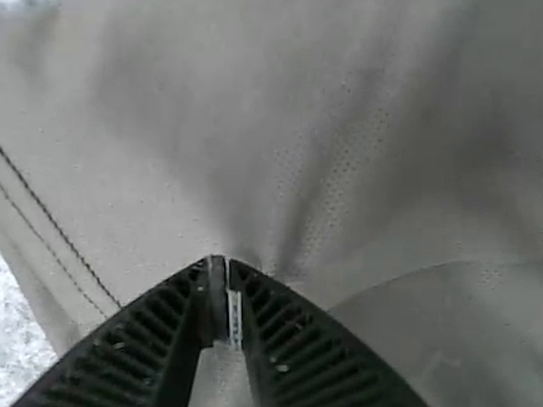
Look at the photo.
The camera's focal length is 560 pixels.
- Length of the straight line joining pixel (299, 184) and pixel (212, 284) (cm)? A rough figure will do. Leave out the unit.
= 4
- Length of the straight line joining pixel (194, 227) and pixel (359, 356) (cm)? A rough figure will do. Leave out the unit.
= 7
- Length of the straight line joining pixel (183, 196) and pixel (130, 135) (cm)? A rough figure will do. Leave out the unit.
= 2
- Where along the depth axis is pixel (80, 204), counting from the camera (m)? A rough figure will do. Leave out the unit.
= 0.15
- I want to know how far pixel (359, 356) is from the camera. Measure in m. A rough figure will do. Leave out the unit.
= 0.11
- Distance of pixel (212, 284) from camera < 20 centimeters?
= yes
